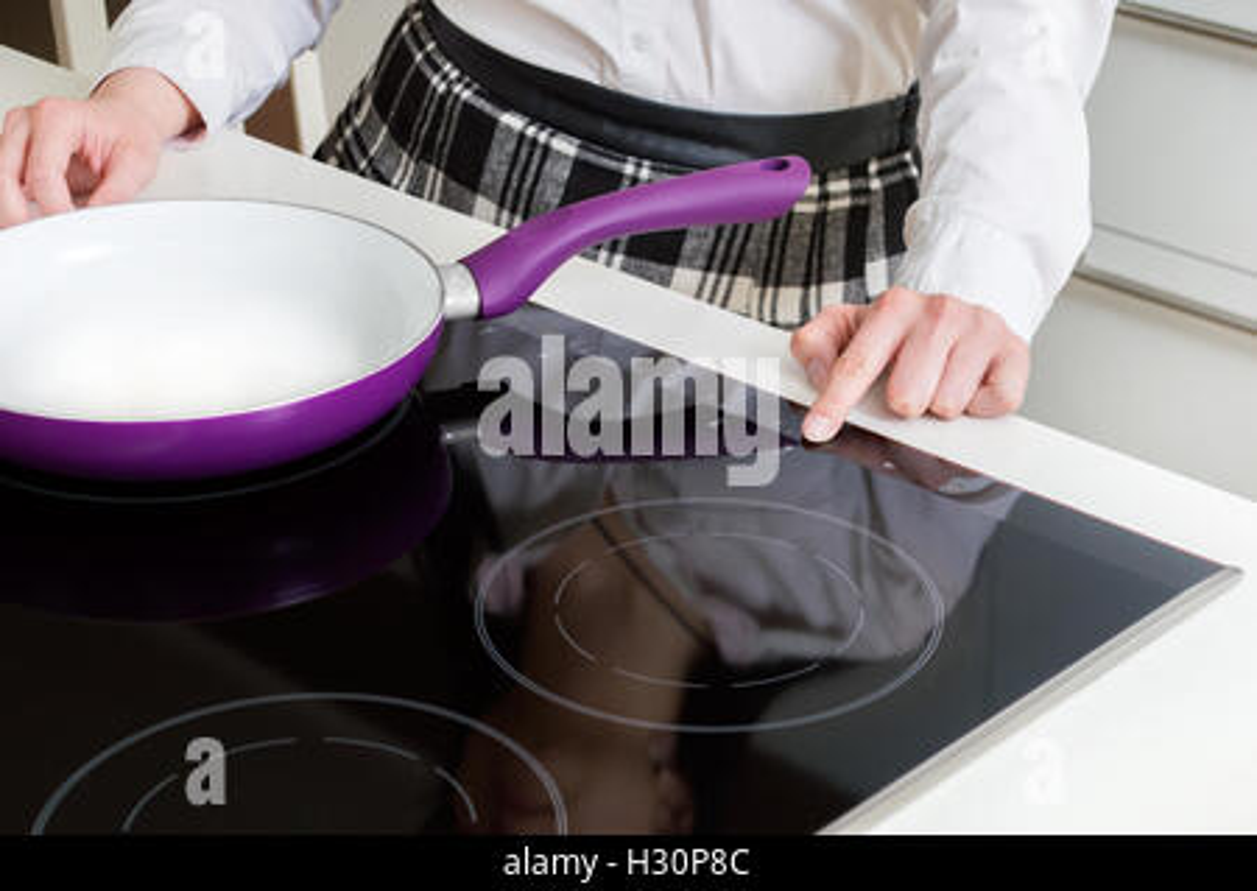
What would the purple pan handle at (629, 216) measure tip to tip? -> 0.18 metres
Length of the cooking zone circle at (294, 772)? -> 0.18 metres
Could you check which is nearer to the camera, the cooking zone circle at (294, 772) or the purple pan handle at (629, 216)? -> the cooking zone circle
